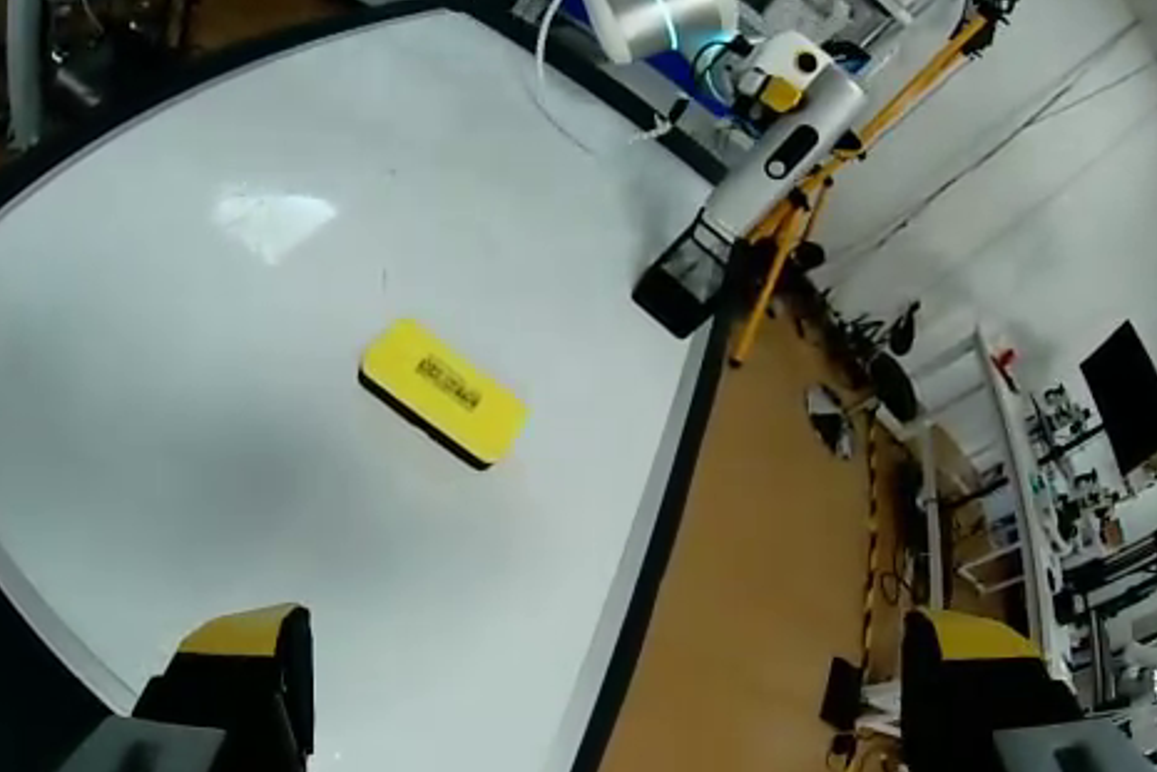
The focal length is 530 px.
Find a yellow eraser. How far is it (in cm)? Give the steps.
Pixel: (414, 372)
Edges: (374, 343), (511, 443)
Apparent size = sqrt((511 - 374)^2 + (443 - 343)^2) = 170 px
Actual size: about 10.8 cm
Distance from the camera = focal length * actual size / apparent size = 530 * 10.8 / 170 = 33.7 cm
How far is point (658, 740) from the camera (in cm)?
107.9
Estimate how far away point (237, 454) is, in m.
0.248
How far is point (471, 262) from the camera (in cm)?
42.3
